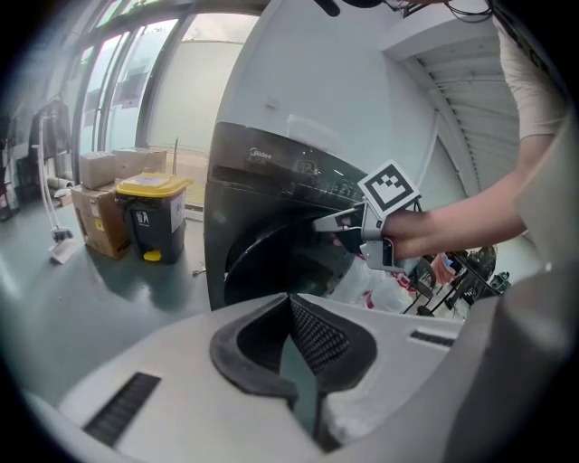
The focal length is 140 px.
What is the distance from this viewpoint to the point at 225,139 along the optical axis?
0.787ft

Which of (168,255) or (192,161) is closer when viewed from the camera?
(168,255)

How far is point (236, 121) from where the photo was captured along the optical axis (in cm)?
84.6

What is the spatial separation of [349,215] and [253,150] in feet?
0.78

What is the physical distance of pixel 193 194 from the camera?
1.20 metres

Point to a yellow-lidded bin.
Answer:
[155,212]

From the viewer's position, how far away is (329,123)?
3.202 ft

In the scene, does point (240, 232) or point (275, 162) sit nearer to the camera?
point (275, 162)

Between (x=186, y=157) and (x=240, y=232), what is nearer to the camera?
(x=240, y=232)

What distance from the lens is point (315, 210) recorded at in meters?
0.39

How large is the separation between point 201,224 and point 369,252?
1.42 meters

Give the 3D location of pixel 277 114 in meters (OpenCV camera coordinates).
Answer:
(-0.097, -0.895, 0.880)

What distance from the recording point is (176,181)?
699 mm

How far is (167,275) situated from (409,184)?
114.8 cm

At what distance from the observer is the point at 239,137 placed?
0.24 meters

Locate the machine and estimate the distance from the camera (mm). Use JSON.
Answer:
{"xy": [272, 194], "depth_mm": 331}

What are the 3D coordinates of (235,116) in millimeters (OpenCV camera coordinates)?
(-410, -859, 825)

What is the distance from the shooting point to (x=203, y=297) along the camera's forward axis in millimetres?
687

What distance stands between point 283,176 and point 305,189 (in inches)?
2.66
